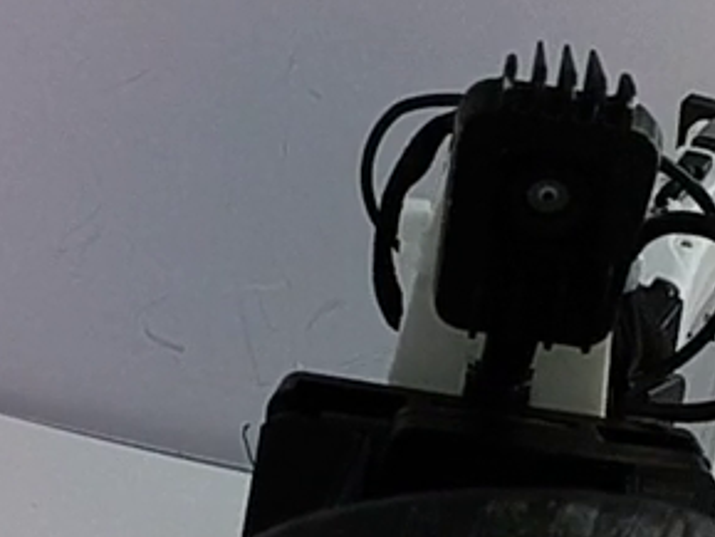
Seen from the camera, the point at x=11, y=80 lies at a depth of 0.803 m.
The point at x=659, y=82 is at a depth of 0.736 m.
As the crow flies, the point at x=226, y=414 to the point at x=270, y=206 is 0.233 m.
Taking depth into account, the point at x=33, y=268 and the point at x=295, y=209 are 0.298 m apart.
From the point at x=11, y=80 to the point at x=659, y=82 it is 0.638 m.
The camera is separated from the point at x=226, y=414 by 0.885 m.
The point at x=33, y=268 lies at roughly 0.862 m from the camera.
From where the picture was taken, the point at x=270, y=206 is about 0.813 m away.
